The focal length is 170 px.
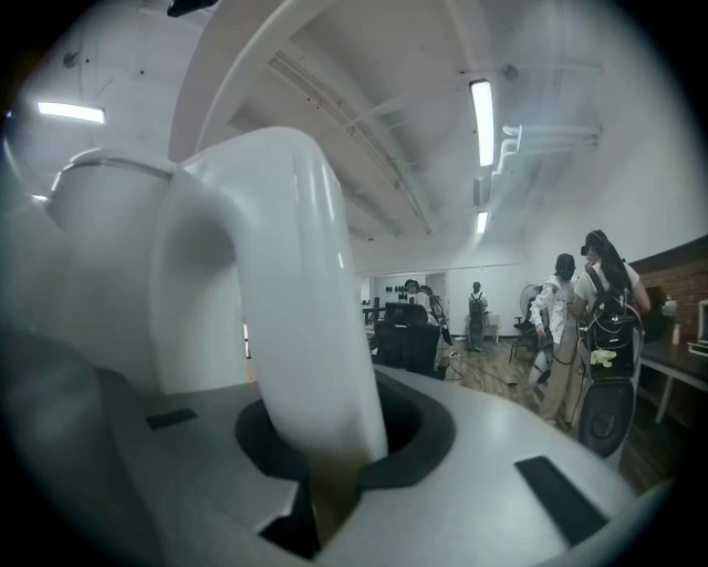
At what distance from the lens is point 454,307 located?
15.312 feet

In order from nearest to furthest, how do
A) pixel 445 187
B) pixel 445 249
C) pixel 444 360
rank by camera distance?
pixel 444 360 → pixel 445 187 → pixel 445 249

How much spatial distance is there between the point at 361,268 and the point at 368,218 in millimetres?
2147

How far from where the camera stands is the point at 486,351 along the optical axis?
3005 millimetres

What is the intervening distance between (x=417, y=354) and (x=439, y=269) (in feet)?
14.881

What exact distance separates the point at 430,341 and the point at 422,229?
16.842 feet

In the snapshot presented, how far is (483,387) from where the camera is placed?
165.5 cm

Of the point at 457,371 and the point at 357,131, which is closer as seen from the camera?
the point at 357,131

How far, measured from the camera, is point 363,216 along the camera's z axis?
4838mm

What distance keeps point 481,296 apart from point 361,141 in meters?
4.326

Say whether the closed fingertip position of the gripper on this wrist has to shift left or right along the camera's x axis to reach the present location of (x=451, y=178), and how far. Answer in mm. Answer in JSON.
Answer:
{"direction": "right", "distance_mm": 1926}

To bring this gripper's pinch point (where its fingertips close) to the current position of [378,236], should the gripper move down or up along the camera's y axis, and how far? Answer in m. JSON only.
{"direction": "up", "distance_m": 1.678}

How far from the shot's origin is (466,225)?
4.496 m

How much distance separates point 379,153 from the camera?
7.099 ft

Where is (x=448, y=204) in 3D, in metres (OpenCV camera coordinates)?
(2.334, -1.853, 3.620)

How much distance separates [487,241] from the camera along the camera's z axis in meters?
4.220

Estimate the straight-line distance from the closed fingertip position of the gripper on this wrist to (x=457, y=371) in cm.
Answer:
313.5

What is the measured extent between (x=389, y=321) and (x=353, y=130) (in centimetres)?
243.7

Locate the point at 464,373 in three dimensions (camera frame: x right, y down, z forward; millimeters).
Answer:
(1746, 1510, 2168)

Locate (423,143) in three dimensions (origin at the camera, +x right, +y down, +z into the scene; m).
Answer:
(1.062, -2.098, 2.053)

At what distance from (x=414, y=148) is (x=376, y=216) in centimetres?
237.0

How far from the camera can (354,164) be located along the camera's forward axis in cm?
273.0

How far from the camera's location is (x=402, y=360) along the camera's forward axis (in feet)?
4.146

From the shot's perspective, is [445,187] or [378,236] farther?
[378,236]

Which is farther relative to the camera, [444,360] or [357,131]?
[357,131]

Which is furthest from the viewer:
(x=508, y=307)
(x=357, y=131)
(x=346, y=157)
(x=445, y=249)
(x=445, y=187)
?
(x=445, y=249)

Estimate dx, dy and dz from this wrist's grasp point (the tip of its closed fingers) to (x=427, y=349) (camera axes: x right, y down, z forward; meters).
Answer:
(0.541, 0.461, 1.003)
